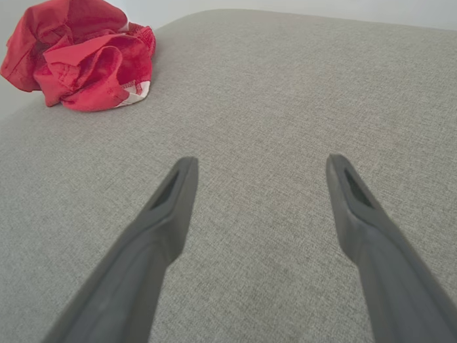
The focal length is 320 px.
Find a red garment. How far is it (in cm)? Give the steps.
Location: (79, 54)
Edges: (19, 21), (147, 93)
Size in the image = sqrt((147 - 19)^2 + (93 - 21)^2) = 147 px
Actual size ≈ 15.1 cm
Distance = focal length * actual size / size in the image = 320 * 15.1 / 147 = 32.9 cm
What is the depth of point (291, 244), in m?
0.172
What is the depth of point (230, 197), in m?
0.204
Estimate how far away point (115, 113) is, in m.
0.321
